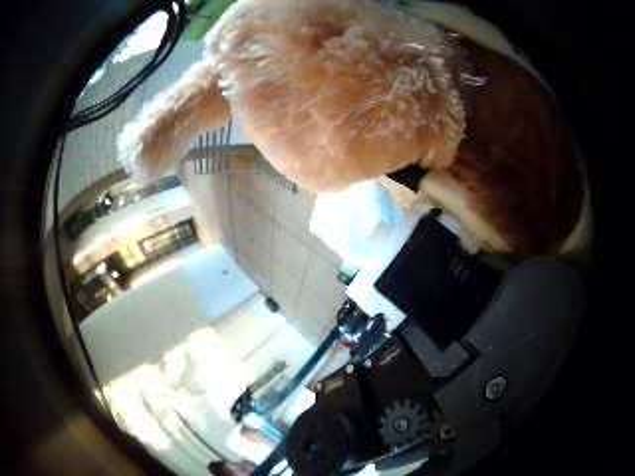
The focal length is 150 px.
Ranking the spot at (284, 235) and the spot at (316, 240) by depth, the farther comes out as the spot at (284, 235).
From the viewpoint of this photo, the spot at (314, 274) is 5.8 ft away.
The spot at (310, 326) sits 7.9 ft from the camera.
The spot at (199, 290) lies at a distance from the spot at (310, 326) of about 8.5 ft.
